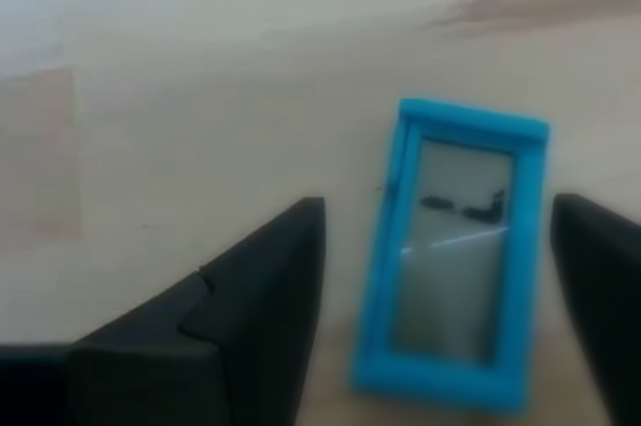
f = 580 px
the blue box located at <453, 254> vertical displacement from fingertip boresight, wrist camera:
19mm down
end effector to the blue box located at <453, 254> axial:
23mm
